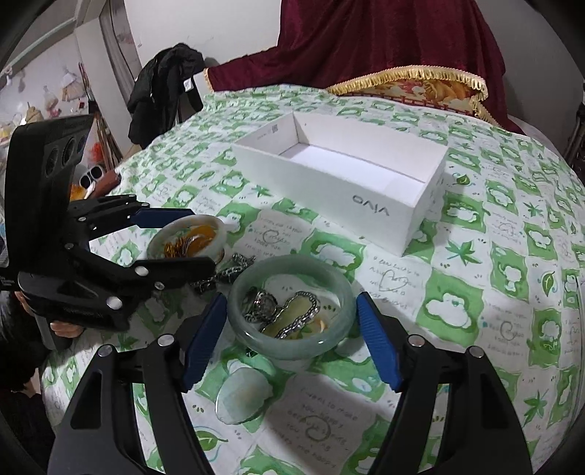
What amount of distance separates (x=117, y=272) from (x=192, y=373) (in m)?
0.08

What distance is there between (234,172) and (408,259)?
0.21 meters

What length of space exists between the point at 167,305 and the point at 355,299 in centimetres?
13.5

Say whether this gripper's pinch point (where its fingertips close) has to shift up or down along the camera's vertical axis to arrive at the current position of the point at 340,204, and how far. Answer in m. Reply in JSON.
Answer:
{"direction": "up", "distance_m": 0.061}

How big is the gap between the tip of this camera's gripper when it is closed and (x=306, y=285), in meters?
0.02

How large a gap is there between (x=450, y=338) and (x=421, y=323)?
0.84 inches

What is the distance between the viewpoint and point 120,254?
0.20 m

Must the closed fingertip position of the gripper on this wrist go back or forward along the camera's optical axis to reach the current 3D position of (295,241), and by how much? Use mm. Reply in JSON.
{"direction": "forward", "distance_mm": 37}

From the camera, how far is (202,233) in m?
0.17

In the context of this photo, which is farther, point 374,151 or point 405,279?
point 374,151

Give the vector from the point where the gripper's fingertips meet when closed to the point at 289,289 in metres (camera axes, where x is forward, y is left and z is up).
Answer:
(0.012, 0.002, 0.004)

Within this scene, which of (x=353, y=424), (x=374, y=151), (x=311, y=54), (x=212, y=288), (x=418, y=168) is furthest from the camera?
(x=311, y=54)

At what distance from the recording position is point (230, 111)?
0.48 meters

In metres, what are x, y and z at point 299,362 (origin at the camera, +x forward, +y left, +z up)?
(0.109, -0.004, -0.067)

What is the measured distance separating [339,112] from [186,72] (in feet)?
2.86

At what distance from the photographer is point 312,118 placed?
0.23m

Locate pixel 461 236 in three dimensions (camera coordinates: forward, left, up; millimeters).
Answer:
(136, -130, 2)

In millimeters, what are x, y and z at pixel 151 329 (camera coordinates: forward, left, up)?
(134, 104, -68)

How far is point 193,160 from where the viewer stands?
30.2 cm

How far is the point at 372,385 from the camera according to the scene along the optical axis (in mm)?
93

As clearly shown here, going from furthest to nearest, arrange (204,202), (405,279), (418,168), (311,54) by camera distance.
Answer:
(311,54)
(204,202)
(418,168)
(405,279)

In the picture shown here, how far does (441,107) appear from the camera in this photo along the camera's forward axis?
314mm

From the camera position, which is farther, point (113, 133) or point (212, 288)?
point (113, 133)

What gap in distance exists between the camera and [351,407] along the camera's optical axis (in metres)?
0.09

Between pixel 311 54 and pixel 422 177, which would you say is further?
pixel 311 54

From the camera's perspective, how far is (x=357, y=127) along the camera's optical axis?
197 mm

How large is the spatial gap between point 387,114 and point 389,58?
146 millimetres
